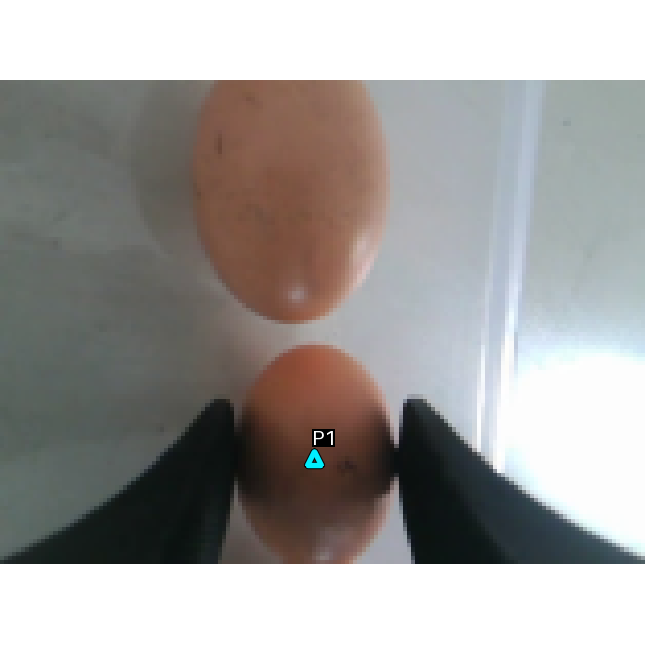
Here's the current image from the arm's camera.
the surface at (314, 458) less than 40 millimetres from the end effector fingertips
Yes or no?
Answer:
yes
